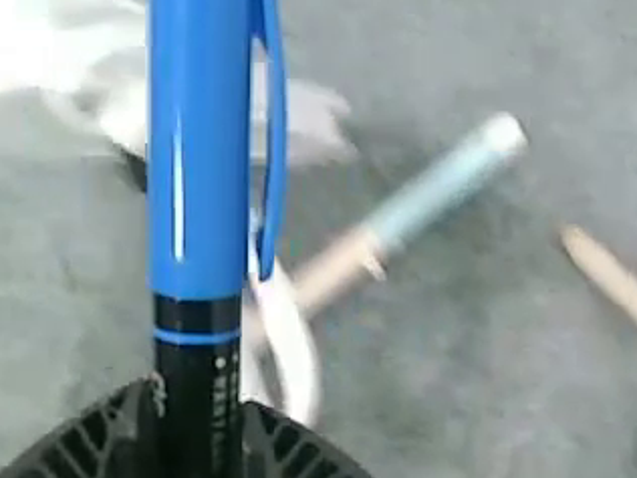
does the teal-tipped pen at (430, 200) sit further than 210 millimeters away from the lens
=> Yes.
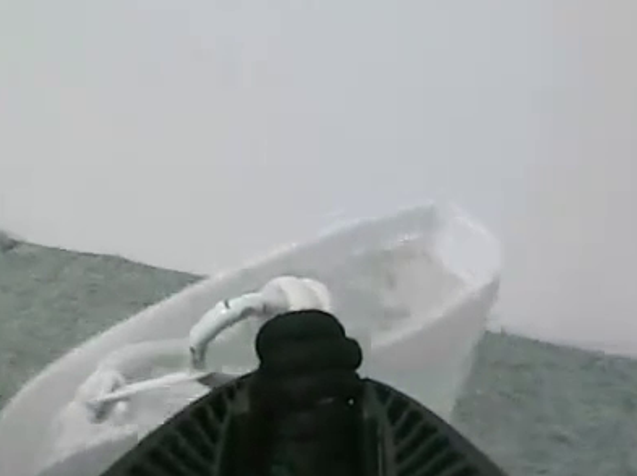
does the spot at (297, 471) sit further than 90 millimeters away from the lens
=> Yes.
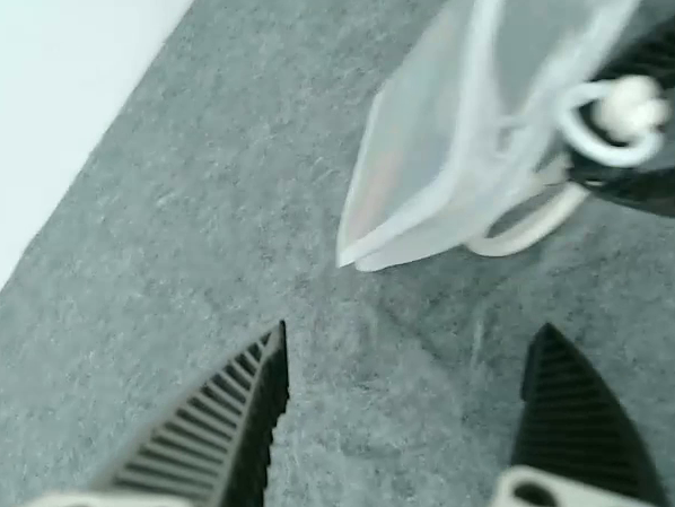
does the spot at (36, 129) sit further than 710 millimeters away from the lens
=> No.
